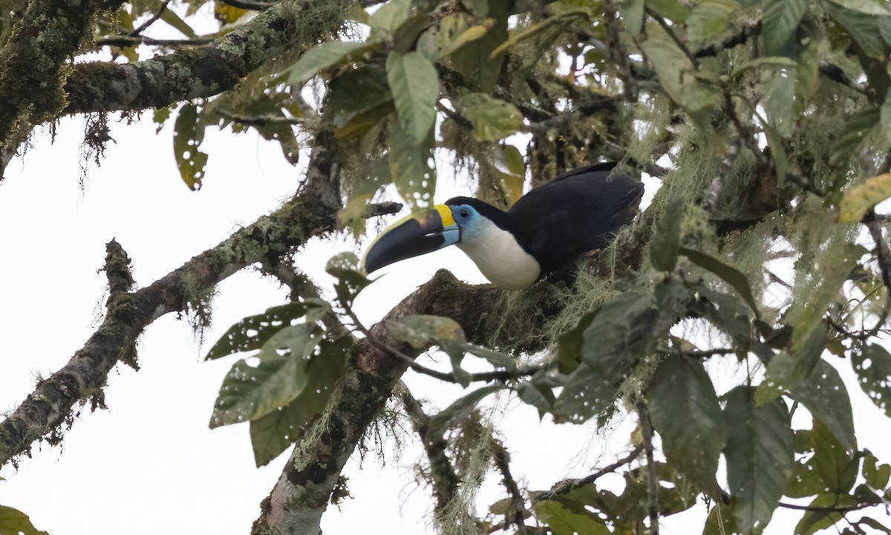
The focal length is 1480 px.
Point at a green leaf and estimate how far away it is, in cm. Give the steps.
Position in the image: (687, 420)
Endpoints: (670, 356), (713, 496)
Apparent span = sqrt((713 - 670)^2 + (496 - 356)^2) = 146 px
True span ≈ 22.5 cm
Depth = focal length * true span / apparent span = 1480 * 22.5 / 146 = 228.1 cm
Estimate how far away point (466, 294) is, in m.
3.35
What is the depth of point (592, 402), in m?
2.31
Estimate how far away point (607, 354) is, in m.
2.24
